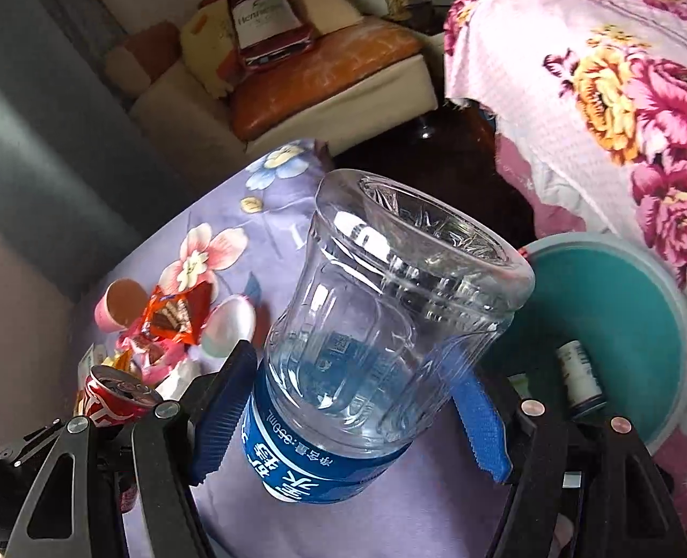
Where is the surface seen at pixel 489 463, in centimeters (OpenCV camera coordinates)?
(3.8, 4.9, 7.1)

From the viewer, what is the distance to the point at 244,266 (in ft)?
1.20

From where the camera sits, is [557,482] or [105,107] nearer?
[557,482]

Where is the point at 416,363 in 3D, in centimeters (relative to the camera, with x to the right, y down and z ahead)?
(2.0, 2.3, 8.6)

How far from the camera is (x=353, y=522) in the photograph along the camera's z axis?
182 millimetres

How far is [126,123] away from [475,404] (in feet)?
3.34

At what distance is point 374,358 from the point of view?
0.281 feet

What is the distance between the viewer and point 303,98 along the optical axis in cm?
85.5

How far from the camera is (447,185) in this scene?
0.99 meters

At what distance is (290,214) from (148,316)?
20.2 centimetres

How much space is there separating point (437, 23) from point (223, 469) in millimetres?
1603

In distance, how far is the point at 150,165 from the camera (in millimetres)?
794

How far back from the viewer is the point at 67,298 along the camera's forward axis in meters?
0.56

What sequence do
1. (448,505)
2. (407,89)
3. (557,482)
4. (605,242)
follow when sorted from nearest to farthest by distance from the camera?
(557,482) < (448,505) < (605,242) < (407,89)

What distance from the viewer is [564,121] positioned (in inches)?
12.30

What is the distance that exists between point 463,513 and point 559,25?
526 millimetres

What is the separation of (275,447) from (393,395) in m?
0.04

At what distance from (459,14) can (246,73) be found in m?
0.90

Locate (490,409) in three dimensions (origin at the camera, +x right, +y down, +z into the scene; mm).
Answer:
(39, 35, 77)

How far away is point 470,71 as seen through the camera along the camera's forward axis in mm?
464

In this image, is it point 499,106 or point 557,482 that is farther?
point 499,106

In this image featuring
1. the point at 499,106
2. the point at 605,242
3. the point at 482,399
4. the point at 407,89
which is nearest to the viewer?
the point at 482,399
